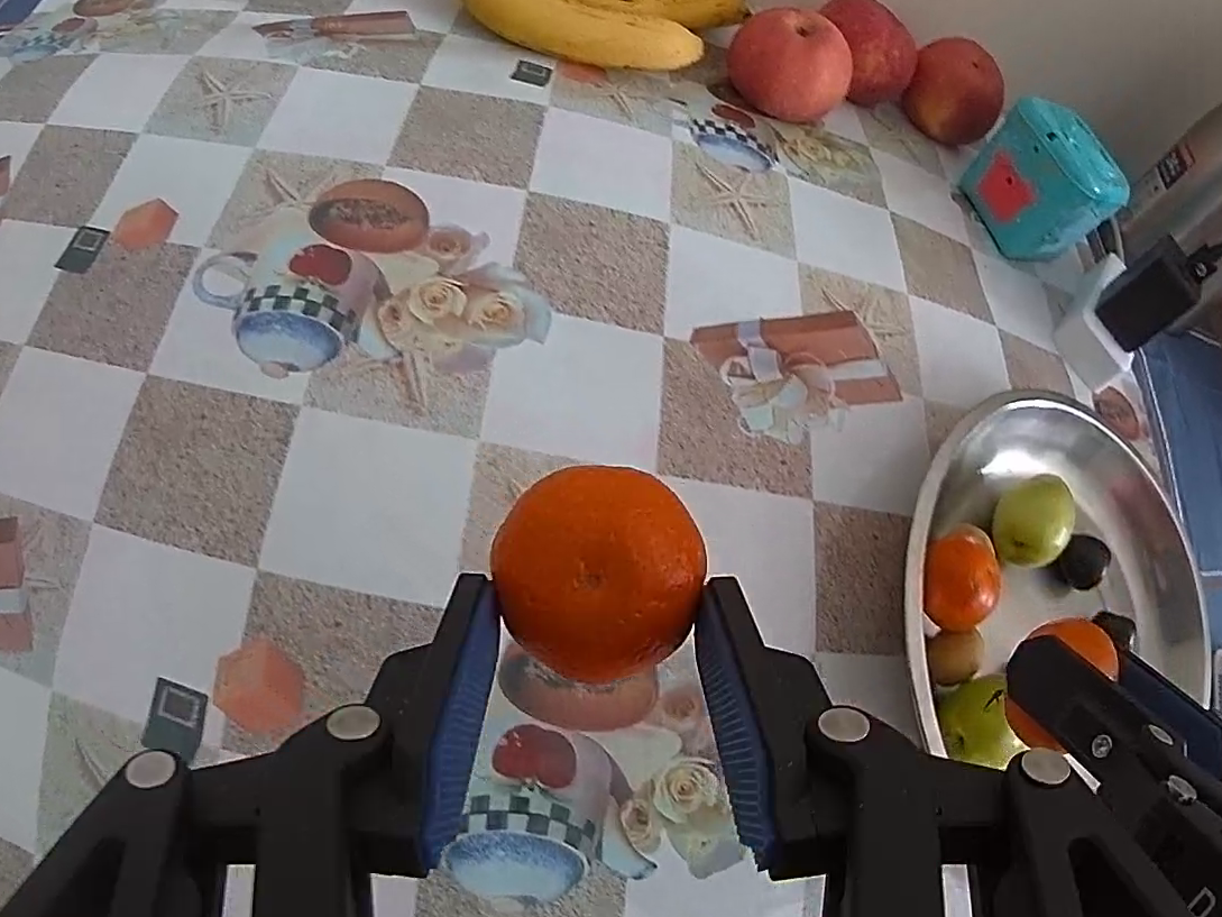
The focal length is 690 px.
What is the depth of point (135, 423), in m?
0.21
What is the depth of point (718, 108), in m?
0.36
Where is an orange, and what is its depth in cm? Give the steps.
Position in the image: (598, 560)
Edges: (543, 478), (654, 663)
Apparent span = sqrt((654 - 543)**2 + (663 - 478)**2) = 216 px
Physical span ~ 3.7 cm
Distance = focal length * physical span / apparent span = 690 * 3.7 / 216 = 11.8 cm
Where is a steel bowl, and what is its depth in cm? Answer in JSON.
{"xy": [1016, 438], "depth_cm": 28.3}
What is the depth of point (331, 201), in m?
0.27
